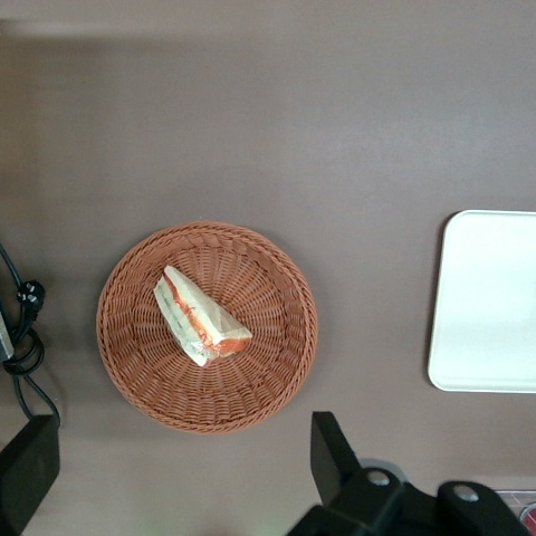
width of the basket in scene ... 293 millimetres
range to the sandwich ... 522 millimetres
